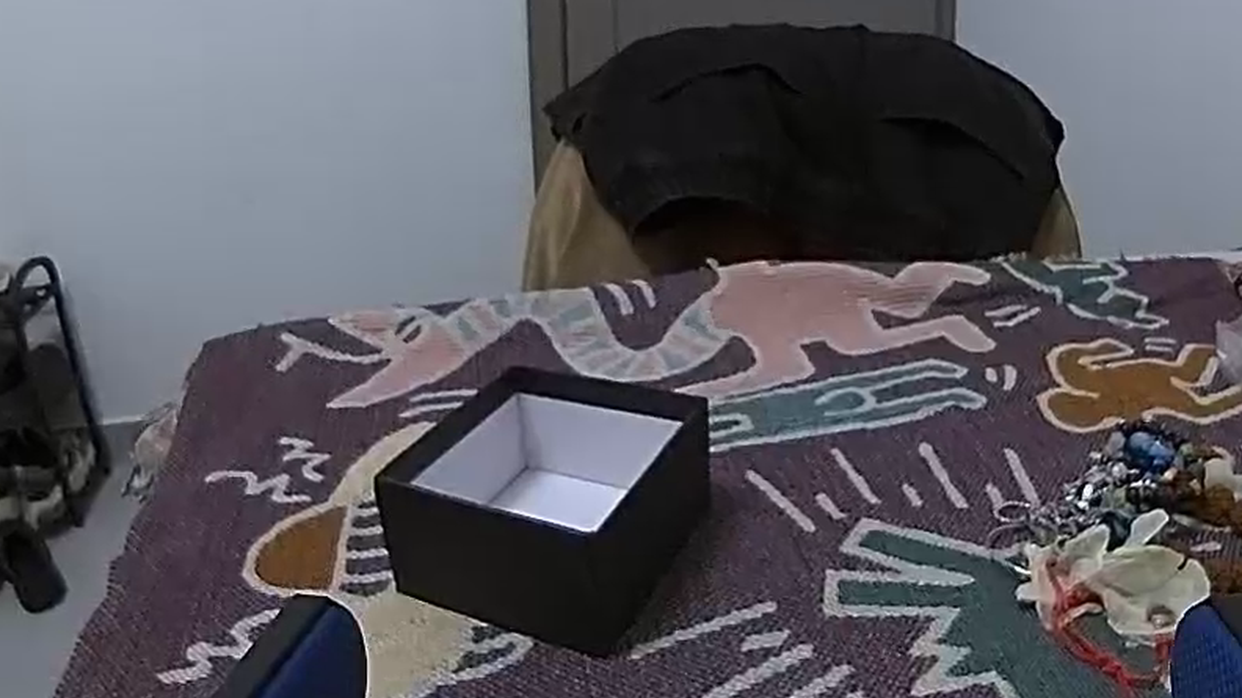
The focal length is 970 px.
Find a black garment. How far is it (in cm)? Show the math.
Pixel: (872, 145)
Edges: (554, 129), (1056, 152)
Apparent size = √((1056 − 554)² + (152 − 129)²) = 503 px
Actual size ≈ 48.6 cm
Depth = focal length × actual size / apparent size = 970 × 48.6 / 503 = 93.7 cm
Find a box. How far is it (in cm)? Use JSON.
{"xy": [488, 541], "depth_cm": 35.5}
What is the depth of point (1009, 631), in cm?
37.4
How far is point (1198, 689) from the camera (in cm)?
10.4
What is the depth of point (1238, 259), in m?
0.812
